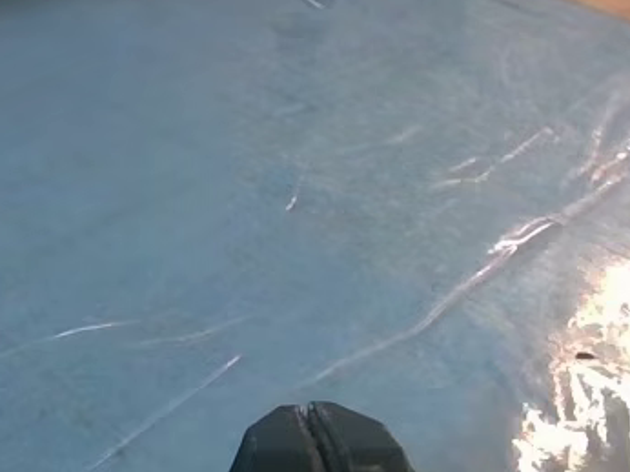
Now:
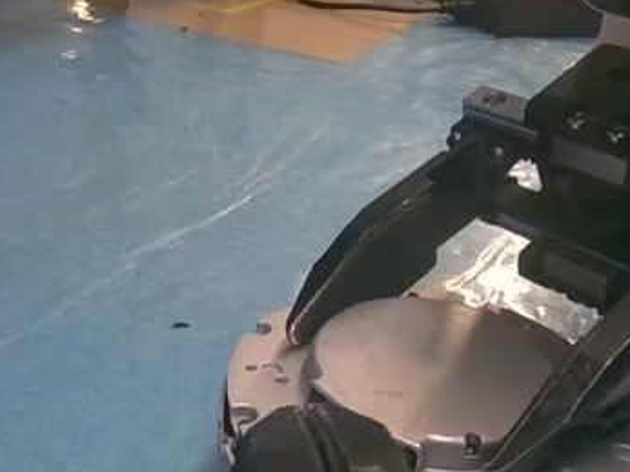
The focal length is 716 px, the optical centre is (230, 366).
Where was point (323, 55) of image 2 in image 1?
[620, 13]
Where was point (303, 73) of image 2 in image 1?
[606, 34]
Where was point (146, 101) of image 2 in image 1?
[448, 43]
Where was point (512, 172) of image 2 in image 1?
out of view
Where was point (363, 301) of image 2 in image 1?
out of view
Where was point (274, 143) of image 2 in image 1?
[603, 121]
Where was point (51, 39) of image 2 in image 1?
out of view
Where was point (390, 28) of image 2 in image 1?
out of view
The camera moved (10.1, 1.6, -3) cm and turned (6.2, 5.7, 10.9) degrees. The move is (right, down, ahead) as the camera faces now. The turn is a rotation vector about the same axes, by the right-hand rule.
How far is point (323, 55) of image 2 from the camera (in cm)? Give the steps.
Match in image 1: (620, 13)
Lens distortion: too large to triangulate
Depth ~ 57.3 cm
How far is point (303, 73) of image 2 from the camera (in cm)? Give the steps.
Match in image 1: (606, 34)
Lens distortion: too large to triangulate
Depth ~ 52.4 cm
